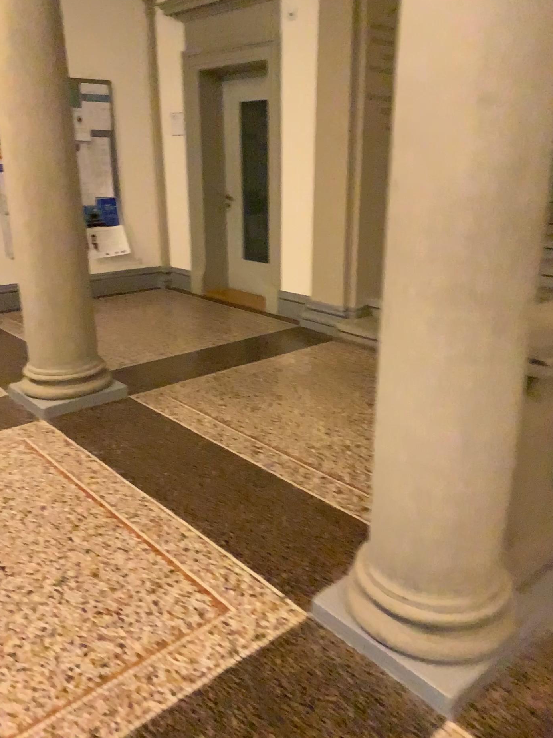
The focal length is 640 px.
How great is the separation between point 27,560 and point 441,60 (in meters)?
2.10

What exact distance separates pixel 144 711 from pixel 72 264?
2601 mm

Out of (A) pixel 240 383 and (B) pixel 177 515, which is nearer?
(B) pixel 177 515

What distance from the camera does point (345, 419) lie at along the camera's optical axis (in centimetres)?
349

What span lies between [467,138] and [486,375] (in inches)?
22.7

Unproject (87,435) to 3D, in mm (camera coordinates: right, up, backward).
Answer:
(-990, -345, -3344)

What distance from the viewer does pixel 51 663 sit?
6.13ft

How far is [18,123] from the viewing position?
329 centimetres

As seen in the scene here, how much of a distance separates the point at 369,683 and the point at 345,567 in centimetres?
53

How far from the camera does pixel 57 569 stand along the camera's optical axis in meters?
2.28

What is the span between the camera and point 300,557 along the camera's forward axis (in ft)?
7.63

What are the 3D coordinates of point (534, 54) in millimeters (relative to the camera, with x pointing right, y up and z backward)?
(557, 681, -1372)

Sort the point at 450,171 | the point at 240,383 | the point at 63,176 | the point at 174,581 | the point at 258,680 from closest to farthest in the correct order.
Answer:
the point at 450,171 → the point at 258,680 → the point at 174,581 → the point at 63,176 → the point at 240,383

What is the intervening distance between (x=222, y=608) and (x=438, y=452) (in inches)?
35.7

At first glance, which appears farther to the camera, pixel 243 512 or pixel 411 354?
pixel 243 512

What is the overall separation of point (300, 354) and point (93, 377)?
1484 millimetres

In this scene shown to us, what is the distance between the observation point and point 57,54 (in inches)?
131

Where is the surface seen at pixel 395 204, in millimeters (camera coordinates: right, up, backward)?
(295, 406, -1566)

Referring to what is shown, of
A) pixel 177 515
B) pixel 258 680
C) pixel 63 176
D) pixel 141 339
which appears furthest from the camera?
pixel 141 339

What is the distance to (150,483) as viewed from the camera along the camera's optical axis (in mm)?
2858

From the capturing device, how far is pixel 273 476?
2.90m

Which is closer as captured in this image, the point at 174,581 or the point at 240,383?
the point at 174,581

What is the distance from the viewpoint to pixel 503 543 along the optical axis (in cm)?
201
